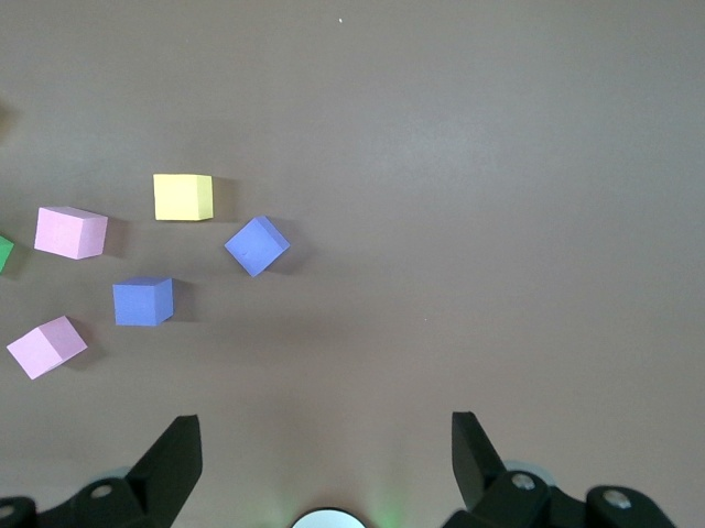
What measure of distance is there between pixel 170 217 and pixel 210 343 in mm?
214

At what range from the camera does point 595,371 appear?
26.33 inches

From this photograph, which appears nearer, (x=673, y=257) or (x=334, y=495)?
(x=673, y=257)

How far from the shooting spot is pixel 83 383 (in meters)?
0.694

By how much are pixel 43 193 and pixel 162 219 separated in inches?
8.72

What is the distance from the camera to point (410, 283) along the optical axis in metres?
0.653

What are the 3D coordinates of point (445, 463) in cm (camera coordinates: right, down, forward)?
(15.0, 32.8, 70.1)

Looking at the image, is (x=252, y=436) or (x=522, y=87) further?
(x=252, y=436)

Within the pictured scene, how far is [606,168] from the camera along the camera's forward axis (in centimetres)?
61.8

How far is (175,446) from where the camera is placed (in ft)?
0.418

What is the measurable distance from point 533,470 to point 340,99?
2.182ft

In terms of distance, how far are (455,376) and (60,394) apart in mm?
649

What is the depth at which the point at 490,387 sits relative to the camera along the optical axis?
2.223 feet

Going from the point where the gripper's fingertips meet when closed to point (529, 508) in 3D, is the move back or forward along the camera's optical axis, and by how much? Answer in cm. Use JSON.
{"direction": "back", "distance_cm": 7.0}

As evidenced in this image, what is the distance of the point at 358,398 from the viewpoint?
687 mm

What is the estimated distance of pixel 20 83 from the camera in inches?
24.40

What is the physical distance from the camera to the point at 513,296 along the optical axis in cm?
65.2

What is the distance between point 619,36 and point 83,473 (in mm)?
1081

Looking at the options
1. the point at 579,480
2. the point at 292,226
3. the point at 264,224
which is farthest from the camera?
the point at 579,480

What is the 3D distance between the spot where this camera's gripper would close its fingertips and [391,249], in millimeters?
493

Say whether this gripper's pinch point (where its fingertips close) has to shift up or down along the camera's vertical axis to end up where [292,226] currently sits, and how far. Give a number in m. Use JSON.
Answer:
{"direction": "up", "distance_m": 0.120}

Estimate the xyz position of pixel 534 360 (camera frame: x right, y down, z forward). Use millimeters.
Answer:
(283, 149, 668)

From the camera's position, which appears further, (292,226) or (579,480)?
(579,480)

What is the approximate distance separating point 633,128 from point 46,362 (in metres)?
0.931

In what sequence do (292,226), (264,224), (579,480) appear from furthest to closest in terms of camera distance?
(579,480)
(292,226)
(264,224)

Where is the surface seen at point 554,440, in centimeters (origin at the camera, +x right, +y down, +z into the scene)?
(32.6, 28.6, 69.0)

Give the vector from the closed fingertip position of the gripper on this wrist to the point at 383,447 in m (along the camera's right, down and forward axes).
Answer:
(0.059, 0.239, 0.536)
